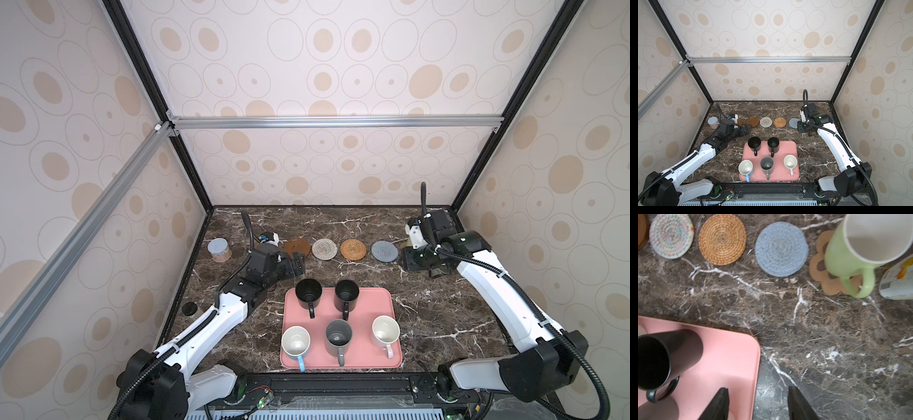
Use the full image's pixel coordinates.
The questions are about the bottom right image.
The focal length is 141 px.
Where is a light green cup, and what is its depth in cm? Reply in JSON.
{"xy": [846, 253], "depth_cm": 18.5}
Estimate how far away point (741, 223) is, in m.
0.299
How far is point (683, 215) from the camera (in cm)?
31.1
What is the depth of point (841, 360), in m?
0.279
